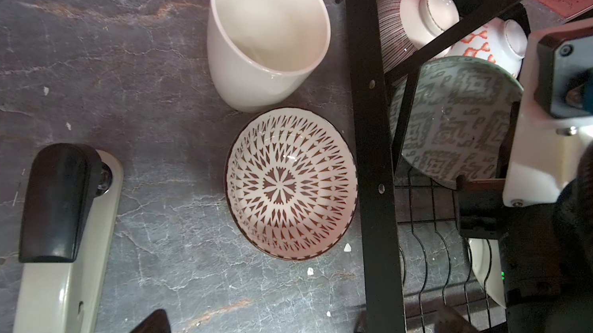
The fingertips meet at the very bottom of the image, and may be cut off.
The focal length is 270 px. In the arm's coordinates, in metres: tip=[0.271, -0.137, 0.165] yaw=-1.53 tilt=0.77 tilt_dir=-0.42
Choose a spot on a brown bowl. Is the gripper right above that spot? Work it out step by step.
Brown bowl: pixel (290, 189)
Spot straight below the gripper: (228, 268)
Error right in the image ≈ 0.054 m
Error up in the image ≈ 0.067 m
Image right, in the arm's axes = (cos(yaw), sin(yaw)) = (cos(-1.53), sin(-1.53)) = (0.041, -0.999)
Image up, in the arm's axes = (-sin(yaw), cos(yaw)) = (0.999, 0.041)
Move = error right * image right + error up * image up = 0.054 * (0.041, -0.999) + 0.067 * (0.999, 0.041) = (0.069, -0.051) m
Target = tip + move = (0.271, -0.137) + (0.069, -0.051) = (0.340, -0.188) m
Distance to move = sqrt(0.069^2 + (-0.051)^2) = 0.086 m
Lined up (within 0.02 m)? 0.086 >= 0.02, so no
